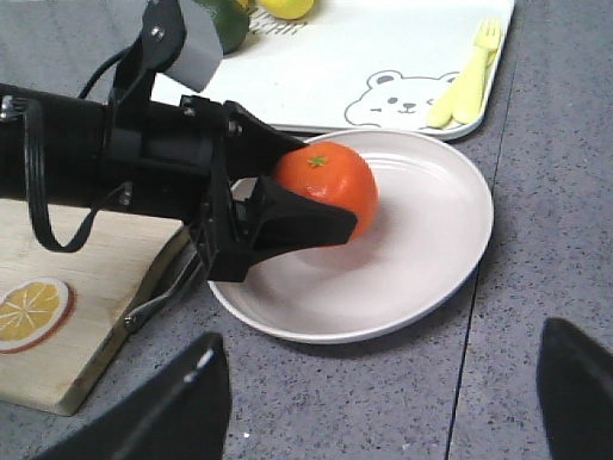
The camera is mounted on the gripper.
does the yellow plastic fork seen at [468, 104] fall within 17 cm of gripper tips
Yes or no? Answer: No.
